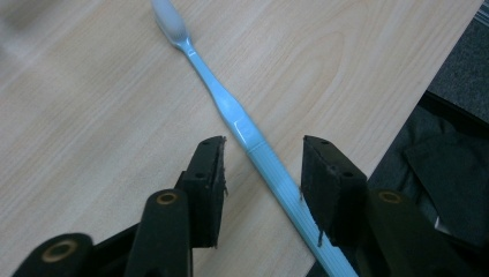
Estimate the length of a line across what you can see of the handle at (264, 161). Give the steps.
Real size ≈ 1.2 cm
Edge pixels: (256, 168), (275, 155)
Apparent size = √((275 - 256)² + (168 - 155)²) = 23 px
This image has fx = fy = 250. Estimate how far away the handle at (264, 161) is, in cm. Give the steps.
Depth = focal length · real size / apparent size = 250 · 1.2 / 23 = 13.0 cm
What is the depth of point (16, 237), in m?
0.124
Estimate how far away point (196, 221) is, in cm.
7.2
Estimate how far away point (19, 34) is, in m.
0.144
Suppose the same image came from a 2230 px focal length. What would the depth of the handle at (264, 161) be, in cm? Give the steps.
Depth = focal length · real size / apparent size = 2230 · 1.2 / 23 = 116.3 cm
